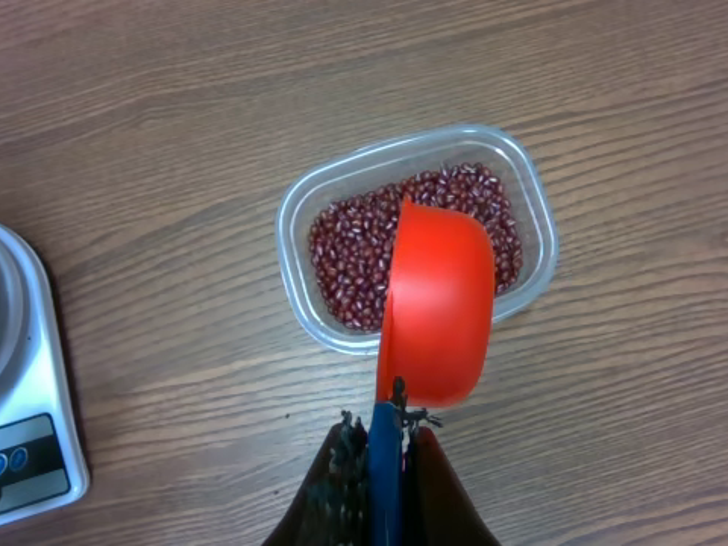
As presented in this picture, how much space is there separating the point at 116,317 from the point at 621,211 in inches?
14.80

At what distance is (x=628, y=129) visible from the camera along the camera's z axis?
1.158 feet

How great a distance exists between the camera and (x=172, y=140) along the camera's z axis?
0.390 metres

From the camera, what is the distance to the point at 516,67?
370mm

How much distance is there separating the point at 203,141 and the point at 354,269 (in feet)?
0.556

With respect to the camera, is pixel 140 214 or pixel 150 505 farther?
pixel 140 214

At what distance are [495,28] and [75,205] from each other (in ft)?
1.155

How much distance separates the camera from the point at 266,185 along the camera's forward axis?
0.376 metres

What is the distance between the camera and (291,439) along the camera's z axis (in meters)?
0.345

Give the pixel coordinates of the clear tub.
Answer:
(288, 241)

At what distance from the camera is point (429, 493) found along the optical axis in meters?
0.065

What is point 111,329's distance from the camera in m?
0.371

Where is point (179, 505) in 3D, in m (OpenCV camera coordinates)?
(-0.125, 0.160, 0.346)

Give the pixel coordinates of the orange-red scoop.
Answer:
[437,304]

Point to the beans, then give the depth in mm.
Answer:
(349,261), 316 mm

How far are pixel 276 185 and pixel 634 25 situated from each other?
11.95 inches

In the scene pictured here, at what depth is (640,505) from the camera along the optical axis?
1.024 feet

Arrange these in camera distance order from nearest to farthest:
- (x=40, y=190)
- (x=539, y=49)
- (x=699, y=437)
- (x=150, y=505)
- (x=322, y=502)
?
(x=322, y=502), (x=699, y=437), (x=150, y=505), (x=539, y=49), (x=40, y=190)

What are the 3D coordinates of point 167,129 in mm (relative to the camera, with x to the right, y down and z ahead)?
(-152, -111, 392)

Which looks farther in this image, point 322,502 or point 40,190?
point 40,190
